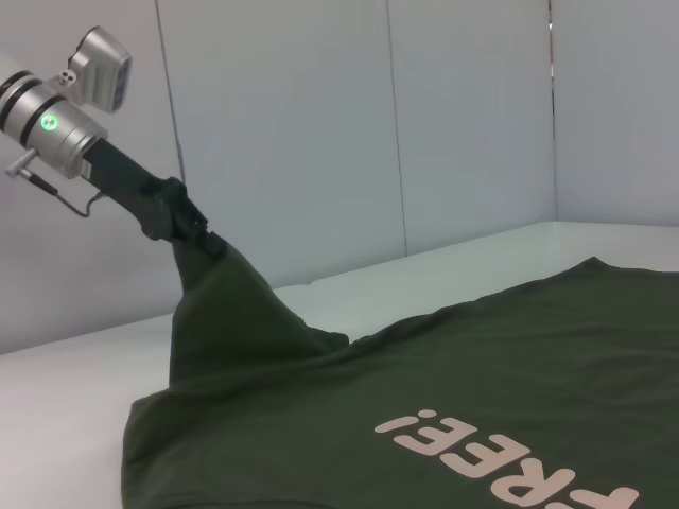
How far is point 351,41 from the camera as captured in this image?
3.368 ft

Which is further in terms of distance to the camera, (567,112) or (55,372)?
(567,112)

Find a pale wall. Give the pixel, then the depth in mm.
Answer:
(424, 117), 1125 mm

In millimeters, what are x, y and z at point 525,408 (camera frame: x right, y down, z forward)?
(130, 110, 469)

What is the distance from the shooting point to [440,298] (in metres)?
0.809

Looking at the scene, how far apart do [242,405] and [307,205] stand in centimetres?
54.4

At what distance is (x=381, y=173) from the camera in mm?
1086

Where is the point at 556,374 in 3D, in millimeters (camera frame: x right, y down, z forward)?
(171, 96, 526)

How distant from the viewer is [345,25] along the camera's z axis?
3.338 feet

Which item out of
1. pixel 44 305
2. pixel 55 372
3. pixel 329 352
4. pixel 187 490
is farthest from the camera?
pixel 44 305

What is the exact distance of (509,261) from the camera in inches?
38.81

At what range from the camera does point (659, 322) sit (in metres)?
0.626

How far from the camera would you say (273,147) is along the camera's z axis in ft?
3.179

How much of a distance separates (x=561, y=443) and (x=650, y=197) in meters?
0.855

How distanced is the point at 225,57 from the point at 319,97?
0.529 ft

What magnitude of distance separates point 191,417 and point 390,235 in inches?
26.55

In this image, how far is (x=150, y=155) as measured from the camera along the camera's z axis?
870mm

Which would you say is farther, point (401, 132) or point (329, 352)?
point (401, 132)
